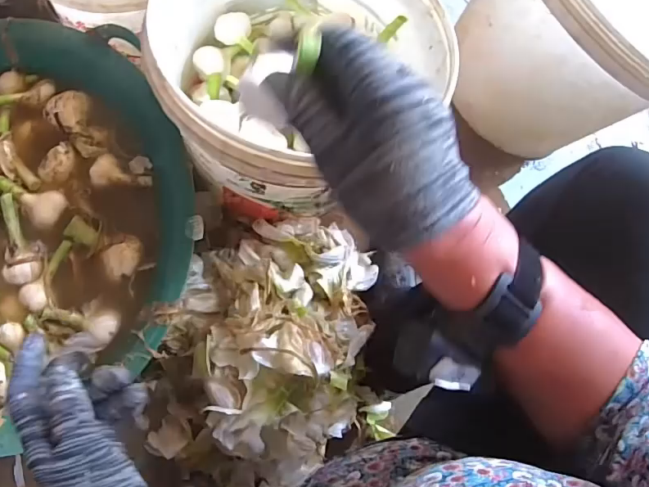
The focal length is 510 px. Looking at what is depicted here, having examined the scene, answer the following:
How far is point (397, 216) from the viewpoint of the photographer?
25.8cm

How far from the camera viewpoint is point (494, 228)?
0.917 feet

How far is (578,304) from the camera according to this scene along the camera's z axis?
0.918 ft

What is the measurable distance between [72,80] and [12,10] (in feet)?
0.96

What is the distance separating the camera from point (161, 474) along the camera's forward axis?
613 millimetres

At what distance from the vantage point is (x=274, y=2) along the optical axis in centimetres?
58.3

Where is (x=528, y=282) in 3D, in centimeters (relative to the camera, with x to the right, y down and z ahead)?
(11.7, 1.8, 27.1)

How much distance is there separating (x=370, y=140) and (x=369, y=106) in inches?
0.67

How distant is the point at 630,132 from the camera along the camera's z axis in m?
0.89

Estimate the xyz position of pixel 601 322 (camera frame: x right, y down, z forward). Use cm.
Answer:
(17.7, 4.0, 27.9)

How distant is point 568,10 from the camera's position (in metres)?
0.47

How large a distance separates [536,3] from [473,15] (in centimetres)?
15.4

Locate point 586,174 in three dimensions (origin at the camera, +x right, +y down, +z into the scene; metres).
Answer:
(0.212, -0.061, 0.362)

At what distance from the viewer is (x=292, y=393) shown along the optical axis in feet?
1.73

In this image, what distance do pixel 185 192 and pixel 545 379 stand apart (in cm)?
39.5

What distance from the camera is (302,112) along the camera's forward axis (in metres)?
0.26
